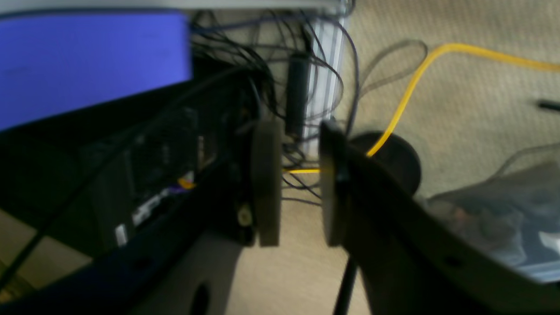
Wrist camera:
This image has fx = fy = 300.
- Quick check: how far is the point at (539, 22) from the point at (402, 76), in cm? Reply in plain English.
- Going straight from the point at (539, 22) to the point at (402, 76) covers 14.6 cm.
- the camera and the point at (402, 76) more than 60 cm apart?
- No
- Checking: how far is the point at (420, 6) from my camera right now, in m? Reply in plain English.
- The distance from the camera to the point at (420, 6) is 0.330 m.
